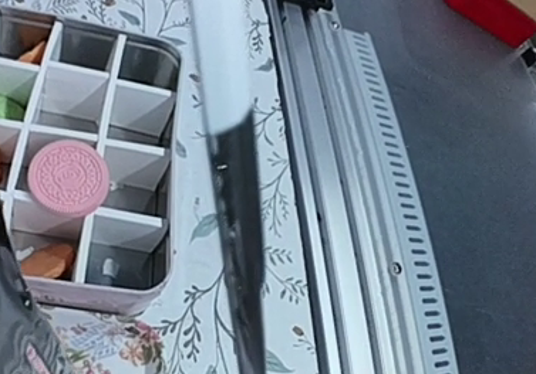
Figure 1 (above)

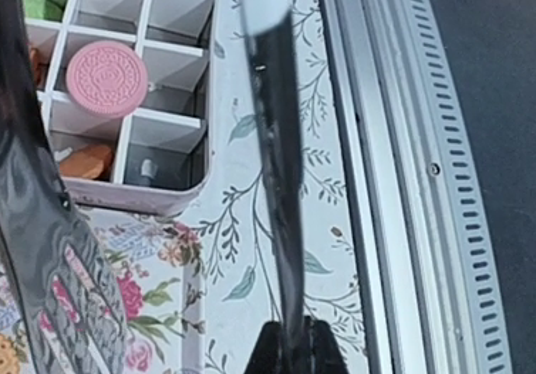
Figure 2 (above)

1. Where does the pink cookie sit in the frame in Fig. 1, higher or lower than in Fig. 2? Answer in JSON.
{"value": "lower"}
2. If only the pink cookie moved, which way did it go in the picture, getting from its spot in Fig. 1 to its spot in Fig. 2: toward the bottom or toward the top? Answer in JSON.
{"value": "toward the top"}
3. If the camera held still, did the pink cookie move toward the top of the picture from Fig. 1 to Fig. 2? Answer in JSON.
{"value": "yes"}
